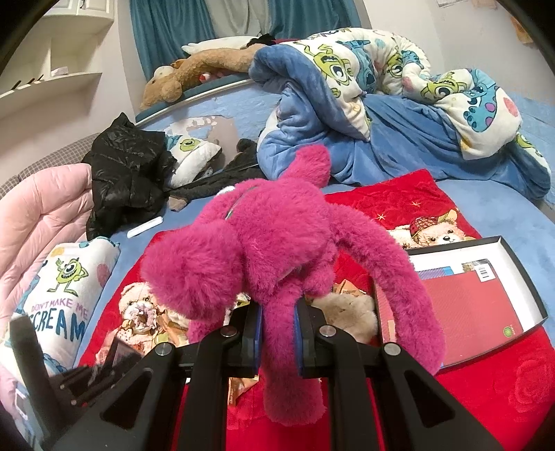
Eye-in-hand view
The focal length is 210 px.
Can you tell how far the tan furry toy at (347,312) is from the camera?

About 24.3 centimeters.

Depth reading at the long brown plush at (194,69)?

About 80.6 centimeters.

I'm wondering how far the long brown plush at (194,69) is from the magenta plush toy at (271,243).

About 120.3 centimeters.

Need depth of the crumpled blue monster-print duvet at (381,103) from the camera.

About 59.1 centimeters.

Find the real distance, not the image one, between the tan furry toy at (347,312) and the point at (363,135).

About 60.4 centimeters.

